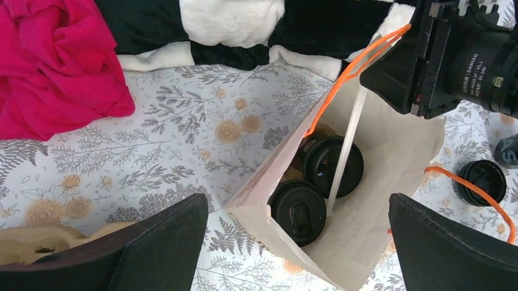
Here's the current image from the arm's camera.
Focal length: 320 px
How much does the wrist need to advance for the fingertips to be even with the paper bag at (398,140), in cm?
Counting only the direction the gripper points, the paper bag at (398,140) is ahead of the jaw tips by 19.8cm.
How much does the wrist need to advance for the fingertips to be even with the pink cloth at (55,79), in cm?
Counting only the direction the gripper points, the pink cloth at (55,79) is ahead of the jaw tips by 25.2cm.
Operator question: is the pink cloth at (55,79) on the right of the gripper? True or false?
false
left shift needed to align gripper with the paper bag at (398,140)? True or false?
false
